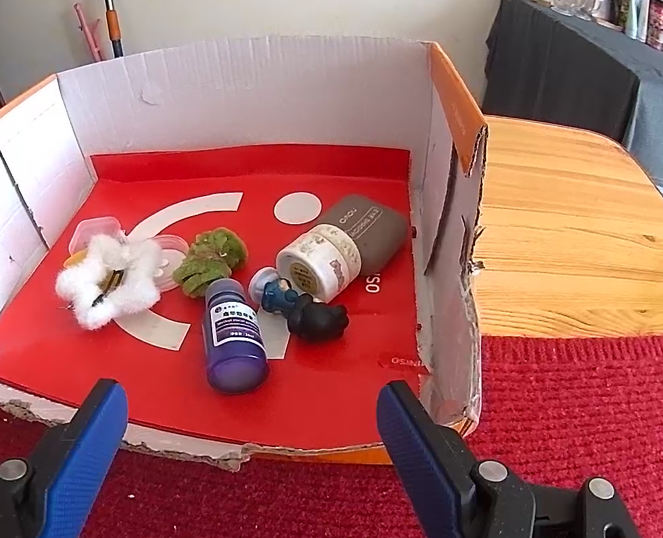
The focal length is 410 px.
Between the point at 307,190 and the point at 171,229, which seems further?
the point at 307,190

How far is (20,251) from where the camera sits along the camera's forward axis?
23.0 cm

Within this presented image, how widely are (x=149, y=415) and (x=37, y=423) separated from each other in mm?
70

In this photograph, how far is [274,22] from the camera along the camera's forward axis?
1.066 metres

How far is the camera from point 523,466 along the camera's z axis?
0.528ft

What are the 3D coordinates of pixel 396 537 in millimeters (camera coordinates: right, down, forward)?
(32, 108, 142)

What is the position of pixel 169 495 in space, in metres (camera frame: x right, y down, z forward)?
(-0.067, 0.100, 0.150)

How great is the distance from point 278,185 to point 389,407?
0.724 ft

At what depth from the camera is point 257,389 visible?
183mm

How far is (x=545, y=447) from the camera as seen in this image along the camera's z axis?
0.166 meters

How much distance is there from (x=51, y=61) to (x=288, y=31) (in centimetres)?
85.5

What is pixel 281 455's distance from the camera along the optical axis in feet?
0.401

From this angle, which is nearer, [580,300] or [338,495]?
[338,495]

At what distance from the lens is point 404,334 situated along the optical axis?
0.204 m

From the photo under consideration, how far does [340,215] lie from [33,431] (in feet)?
0.706

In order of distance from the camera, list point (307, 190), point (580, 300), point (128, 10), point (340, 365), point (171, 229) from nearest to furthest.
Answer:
point (340, 365) → point (580, 300) → point (171, 229) → point (307, 190) → point (128, 10)

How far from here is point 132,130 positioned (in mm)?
283

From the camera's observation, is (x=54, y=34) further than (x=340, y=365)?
Yes

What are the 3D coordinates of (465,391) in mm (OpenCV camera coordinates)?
(48, 41, 134)

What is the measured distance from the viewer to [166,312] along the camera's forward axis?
0.219 metres

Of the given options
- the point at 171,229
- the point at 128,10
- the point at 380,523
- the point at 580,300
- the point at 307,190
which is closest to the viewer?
the point at 380,523

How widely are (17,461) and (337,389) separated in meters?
0.139

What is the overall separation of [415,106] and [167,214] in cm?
18.9
